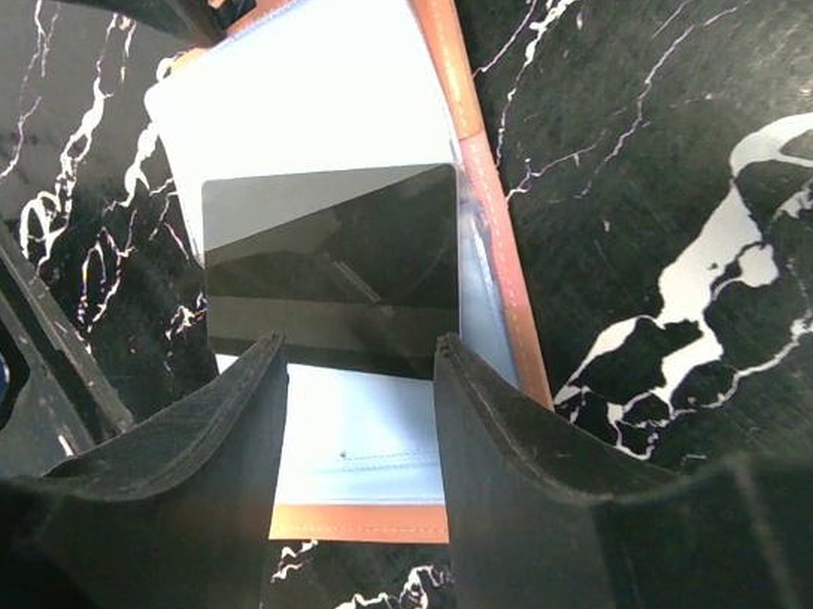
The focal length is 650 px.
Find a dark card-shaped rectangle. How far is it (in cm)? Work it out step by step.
Location: (327, 242)
Endpoints: (329, 172), (332, 367)
Apparent span = √((332 − 329)² + (367 − 172)²) = 195 px
Actual span ≈ 5.4 cm
Depth = focal length × actual span / apparent span = 650 × 5.4 / 195 = 18.0 cm
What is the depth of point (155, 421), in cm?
9.4
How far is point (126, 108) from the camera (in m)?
0.24
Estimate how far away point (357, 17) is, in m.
0.17
